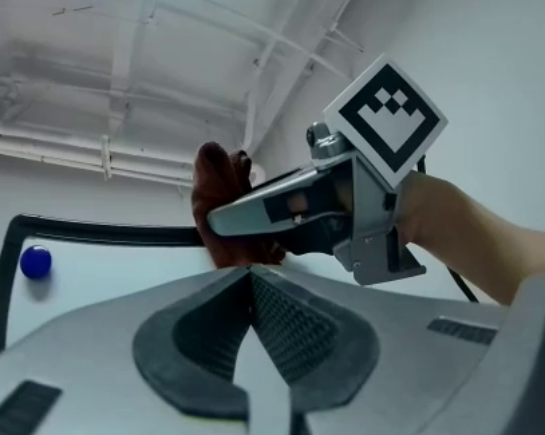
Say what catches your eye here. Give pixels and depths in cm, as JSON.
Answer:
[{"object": "cloth", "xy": [217, 189], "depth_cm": 16.2}]

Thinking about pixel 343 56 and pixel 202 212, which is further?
pixel 343 56

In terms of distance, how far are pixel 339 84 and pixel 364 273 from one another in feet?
6.15

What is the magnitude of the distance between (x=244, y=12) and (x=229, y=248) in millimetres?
2025

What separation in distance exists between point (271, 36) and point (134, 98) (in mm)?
1470

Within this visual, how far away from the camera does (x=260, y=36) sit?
138.4cm

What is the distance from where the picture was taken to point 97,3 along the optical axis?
648 mm

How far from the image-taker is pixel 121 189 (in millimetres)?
1449

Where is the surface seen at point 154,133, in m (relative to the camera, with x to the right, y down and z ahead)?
(-1.329, -0.912, 1.900)

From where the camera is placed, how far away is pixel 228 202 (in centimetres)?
16.6

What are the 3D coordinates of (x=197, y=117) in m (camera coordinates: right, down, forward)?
(-0.832, -1.107, 1.961)

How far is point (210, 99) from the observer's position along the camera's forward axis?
1.83m

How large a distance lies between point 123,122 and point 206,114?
0.93 m

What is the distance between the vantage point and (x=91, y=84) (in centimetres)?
121.9

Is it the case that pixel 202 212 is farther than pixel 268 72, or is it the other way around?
pixel 268 72

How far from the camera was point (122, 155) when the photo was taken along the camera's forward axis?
126.5 centimetres

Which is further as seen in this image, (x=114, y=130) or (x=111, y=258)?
(x=114, y=130)

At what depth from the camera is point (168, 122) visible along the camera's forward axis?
1898 mm
